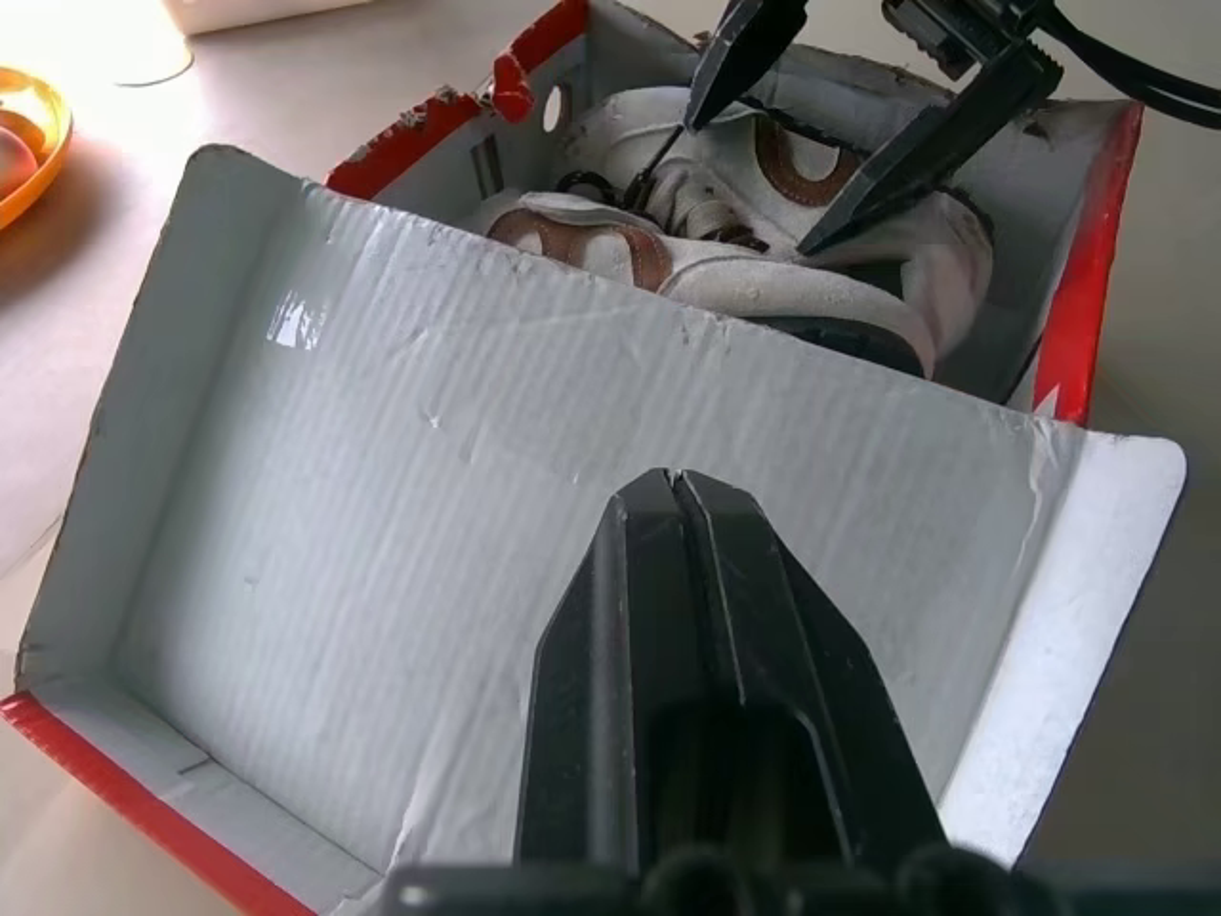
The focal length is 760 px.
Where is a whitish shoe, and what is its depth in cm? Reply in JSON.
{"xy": [832, 310], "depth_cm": 18.3}
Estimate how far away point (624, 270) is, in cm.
19.7
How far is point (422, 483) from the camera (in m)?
0.155
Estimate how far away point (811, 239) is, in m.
0.210
